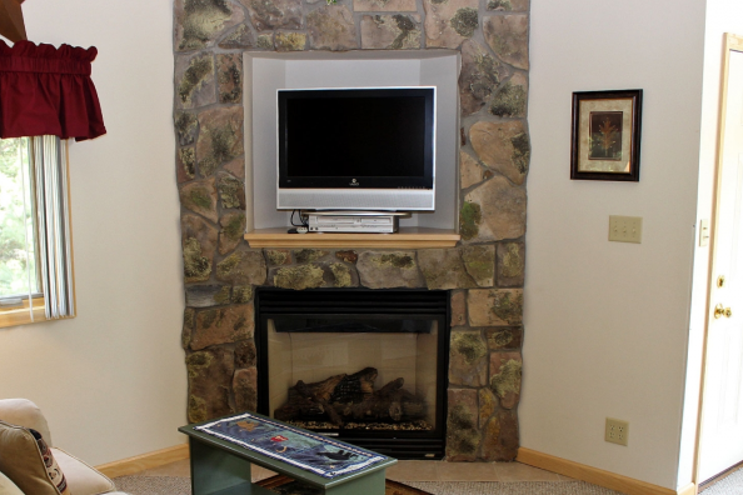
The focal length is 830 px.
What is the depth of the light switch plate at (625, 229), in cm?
364.5
